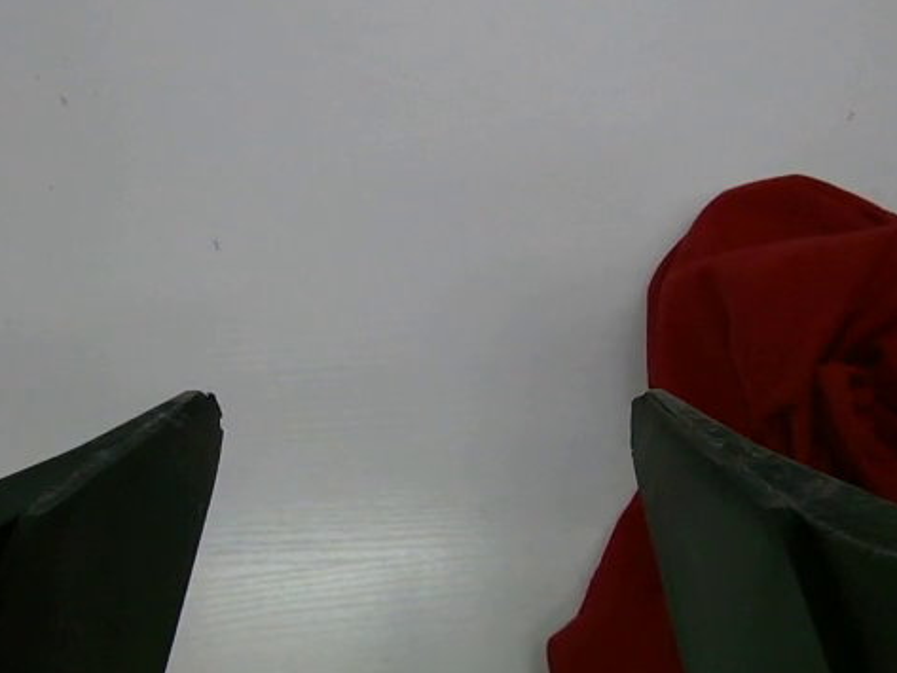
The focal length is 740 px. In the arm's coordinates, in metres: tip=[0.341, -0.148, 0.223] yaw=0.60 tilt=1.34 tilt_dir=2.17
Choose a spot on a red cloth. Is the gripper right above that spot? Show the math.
Red cloth: pixel (869, 342)
Spot straight below the gripper: (452, 556)
Offset right in the picture ≈ 0.160 m
Offset up in the picture ≈ 0.062 m
Picture right, in the arm's axes = (cos(yaw), sin(yaw)) = (cos(0.60), sin(0.60)) = (0.825, 0.565)
Picture up, in the arm's axes = (-sin(yaw), cos(yaw)) = (-0.565, 0.825)
Move = offset right * picture right + offset up * picture up = 0.160 * (0.825, 0.565) + 0.062 * (-0.565, 0.825) = (0.097, 0.142) m
Target = tip + move = (0.341, -0.148) + (0.097, 0.142) = (0.438, -0.006) m
Length of the move = sqrt(0.097^2 + 0.142^2) = 0.172 m
Lined up (within 0.02 m)? 0.172 >= 0.02, so no
